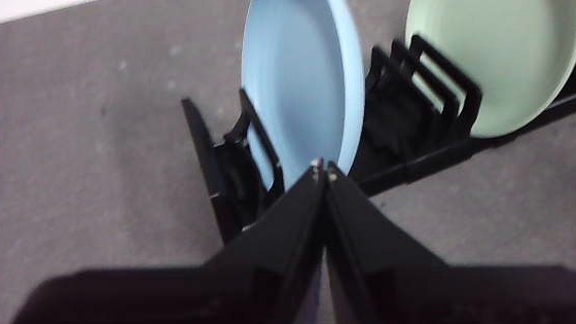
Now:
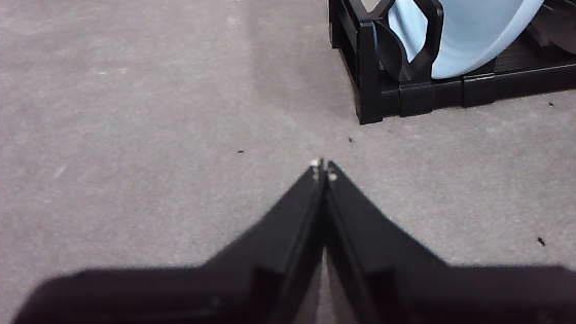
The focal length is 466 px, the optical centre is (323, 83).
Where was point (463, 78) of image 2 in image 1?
hidden
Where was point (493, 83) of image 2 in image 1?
hidden
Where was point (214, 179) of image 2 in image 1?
out of view
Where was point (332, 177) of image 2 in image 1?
on the gripper
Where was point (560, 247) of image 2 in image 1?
out of view
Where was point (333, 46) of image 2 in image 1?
[200, 169]
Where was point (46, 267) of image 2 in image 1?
out of view
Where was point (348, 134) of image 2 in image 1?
hidden
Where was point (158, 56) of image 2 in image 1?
[29, 208]
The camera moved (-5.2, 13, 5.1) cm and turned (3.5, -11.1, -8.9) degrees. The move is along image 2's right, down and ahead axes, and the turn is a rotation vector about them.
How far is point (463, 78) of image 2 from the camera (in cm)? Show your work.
Match in image 1: hidden, so can't triangulate
Depth ≈ 32.6 cm
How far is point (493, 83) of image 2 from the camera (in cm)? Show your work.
Match in image 1: hidden, so can't triangulate
Depth ≈ 33.1 cm
